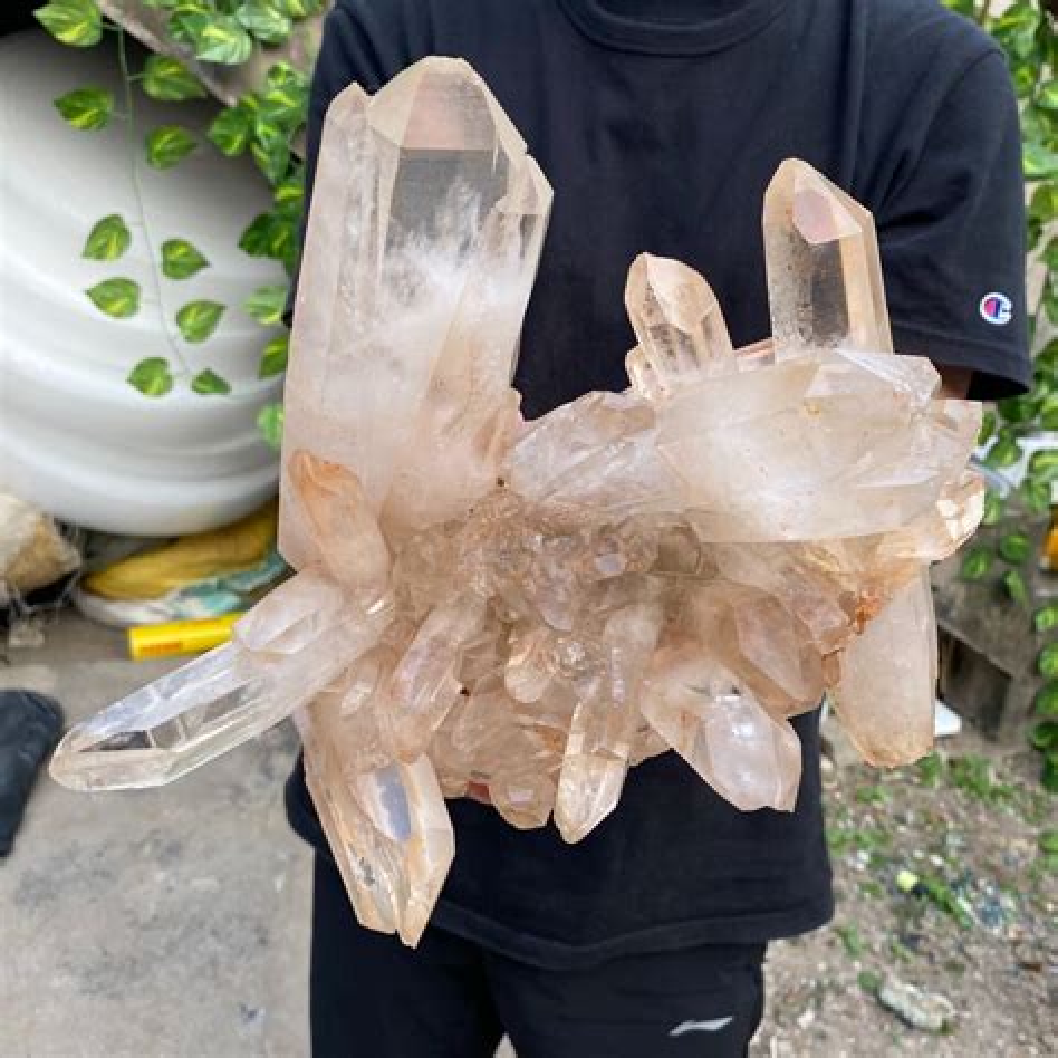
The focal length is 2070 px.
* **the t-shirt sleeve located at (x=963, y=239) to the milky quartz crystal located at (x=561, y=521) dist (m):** 0.335
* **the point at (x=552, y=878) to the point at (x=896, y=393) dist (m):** 0.456
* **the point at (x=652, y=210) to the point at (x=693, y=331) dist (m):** 0.236
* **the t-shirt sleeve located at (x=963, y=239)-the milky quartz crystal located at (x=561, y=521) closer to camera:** milky quartz crystal
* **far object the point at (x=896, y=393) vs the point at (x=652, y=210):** point at (x=652, y=210)
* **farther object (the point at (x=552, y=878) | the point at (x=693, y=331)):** point at (x=552, y=878)
